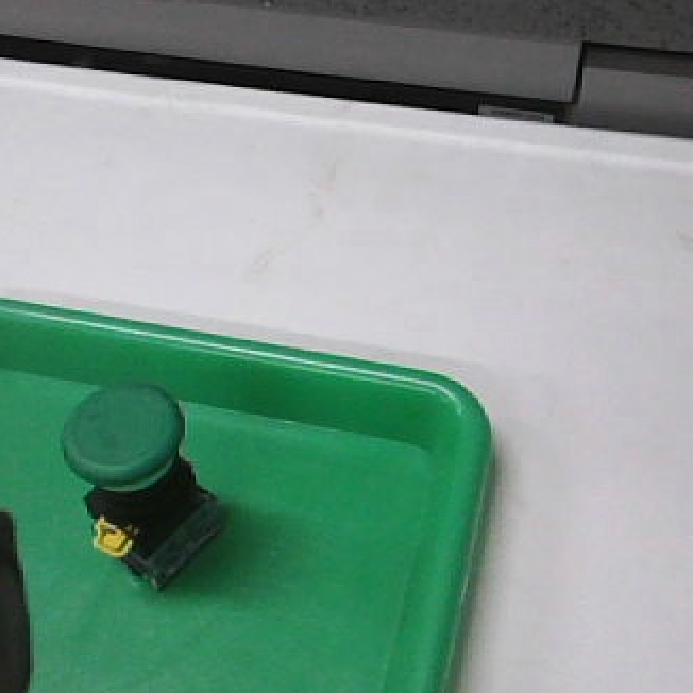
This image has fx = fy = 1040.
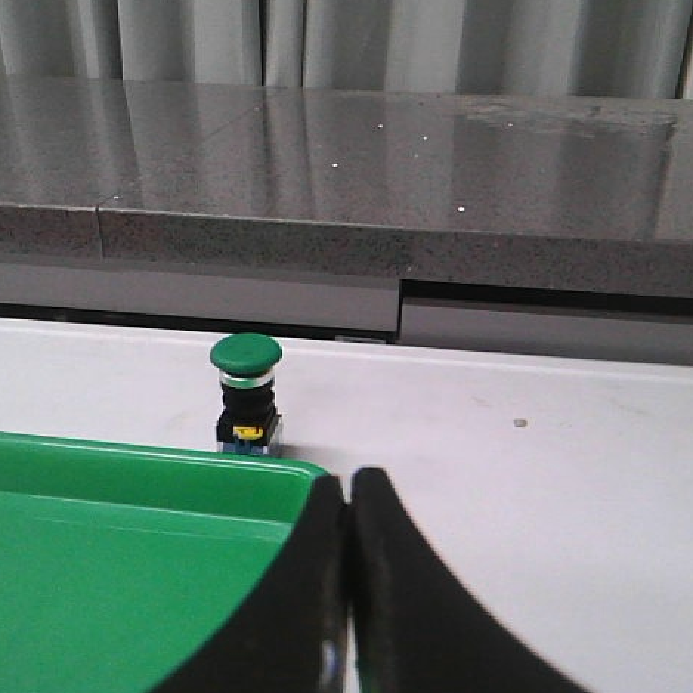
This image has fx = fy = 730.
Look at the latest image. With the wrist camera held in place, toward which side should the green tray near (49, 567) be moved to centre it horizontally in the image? right
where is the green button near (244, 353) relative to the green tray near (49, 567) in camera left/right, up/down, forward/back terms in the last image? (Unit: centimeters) right 9, up 10 and forward 4
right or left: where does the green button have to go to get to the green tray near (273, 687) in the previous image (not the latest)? right
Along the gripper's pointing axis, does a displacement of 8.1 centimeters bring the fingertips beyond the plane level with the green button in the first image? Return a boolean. false
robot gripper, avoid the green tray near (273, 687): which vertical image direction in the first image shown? up
